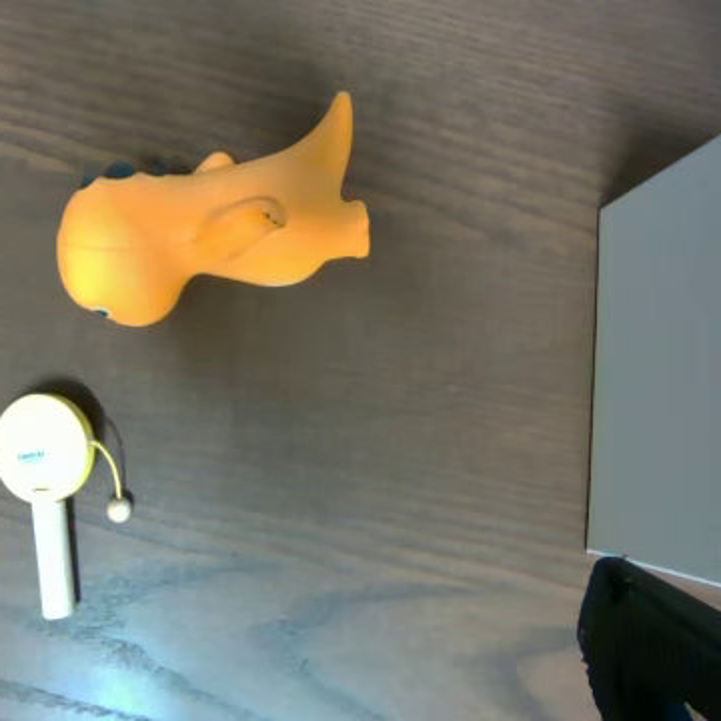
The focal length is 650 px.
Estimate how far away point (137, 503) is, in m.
0.316
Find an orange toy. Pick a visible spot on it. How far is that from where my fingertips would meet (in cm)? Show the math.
Where the fingertips would meet: pixel (259, 591), depth ~ 9.5 cm
Orange toy: pixel (253, 221), depth ~ 26.1 cm
Ahead = object depth - fingertip depth = 26.1 - 9.5 = 16.6 cm
Right of the fingertips ~ -0.4 cm
Down from the fingertips ~ -9.0 cm
Distance = sqrt(ahead**2 + right**2 + down**2) = sqrt(16.6**2 + (-0.4)**2 + (-9.0)**2) = 18.9 cm
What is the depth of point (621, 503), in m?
0.305
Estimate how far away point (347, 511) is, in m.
0.324
